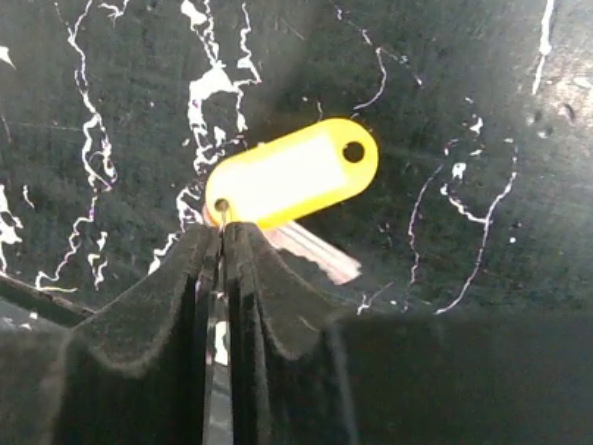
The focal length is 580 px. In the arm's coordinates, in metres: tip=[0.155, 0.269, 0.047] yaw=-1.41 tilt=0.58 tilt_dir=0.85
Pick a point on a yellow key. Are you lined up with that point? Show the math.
Yellow key: pixel (319, 165)
Going straight down, the gripper lands at: (220, 199)
Error right in the image ≈ 0.025 m
Error up in the image ≈ 0.010 m
Image right, in the arm's axes = (cos(yaw), sin(yaw)) = (cos(-1.41), sin(-1.41)) = (0.160, -0.987)
Image up, in the arm's axes = (-sin(yaw), cos(yaw)) = (0.987, 0.160)
Move = error right · image right + error up · image up = 0.025 · (0.160, -0.987) + 0.010 · (0.987, 0.160) = (0.014, -0.023) m
Goal = tip + move = (0.155, 0.269) + (0.014, -0.023) = (0.169, 0.246) m
Length of the move = √(0.014² + (-0.023)²) = 0.027 m
Lined up (within 0.02 m)? 0.027 ≥ 0.02, so no
